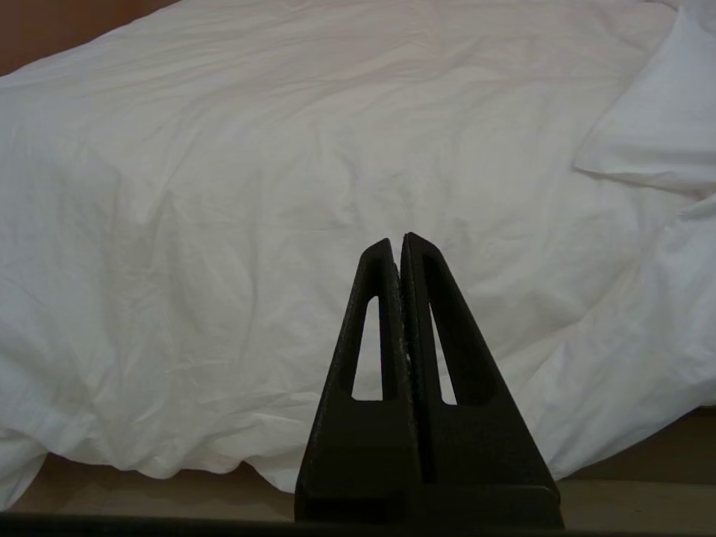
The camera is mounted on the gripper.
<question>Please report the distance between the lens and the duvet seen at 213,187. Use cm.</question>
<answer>about 47.9 cm</answer>
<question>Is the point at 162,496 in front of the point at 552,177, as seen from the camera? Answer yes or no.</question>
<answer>no</answer>
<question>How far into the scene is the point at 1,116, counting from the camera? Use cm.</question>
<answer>about 54.9 cm</answer>
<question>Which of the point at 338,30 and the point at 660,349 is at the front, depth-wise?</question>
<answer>the point at 660,349</answer>
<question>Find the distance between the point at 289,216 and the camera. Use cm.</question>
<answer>about 47.1 cm</answer>
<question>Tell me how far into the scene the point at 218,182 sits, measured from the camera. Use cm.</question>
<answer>about 48.1 cm</answer>
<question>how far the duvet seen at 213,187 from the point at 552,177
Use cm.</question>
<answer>about 32.5 cm</answer>
